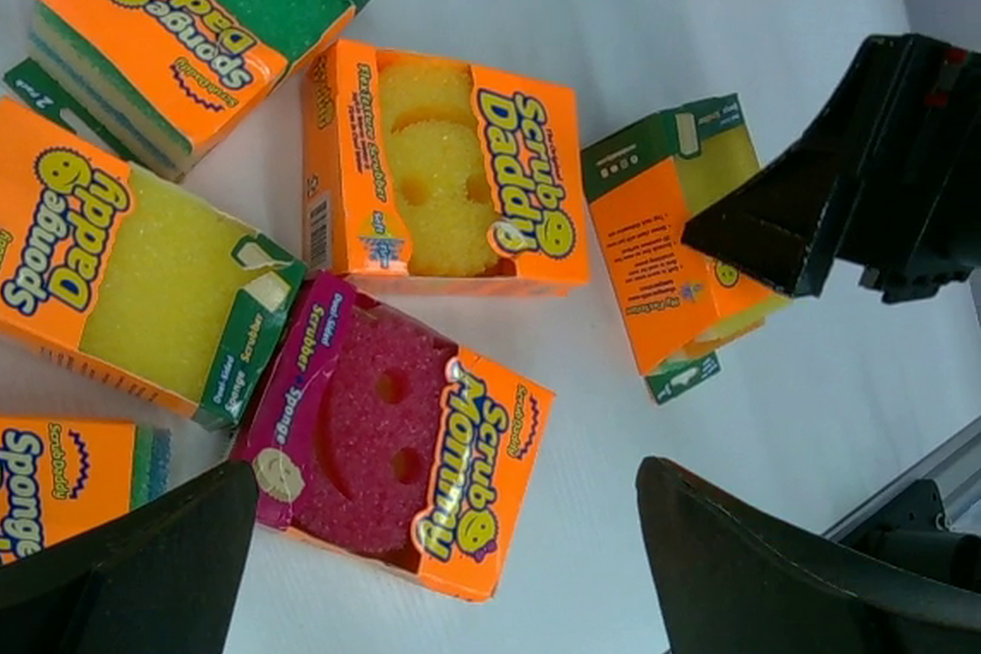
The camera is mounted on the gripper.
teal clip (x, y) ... Teal clip not visible
